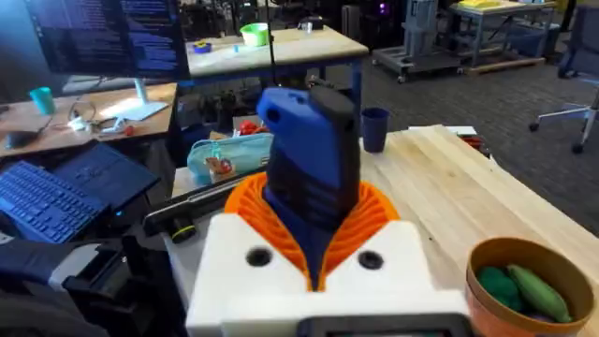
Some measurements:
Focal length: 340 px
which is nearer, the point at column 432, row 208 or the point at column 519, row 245 point at column 519, row 245
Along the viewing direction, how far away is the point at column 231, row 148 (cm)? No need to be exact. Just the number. 81
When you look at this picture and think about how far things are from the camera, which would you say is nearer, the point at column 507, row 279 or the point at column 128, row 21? point at column 507, row 279
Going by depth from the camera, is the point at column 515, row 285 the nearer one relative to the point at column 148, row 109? Yep.
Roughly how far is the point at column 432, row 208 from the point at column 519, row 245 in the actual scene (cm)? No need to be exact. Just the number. 25
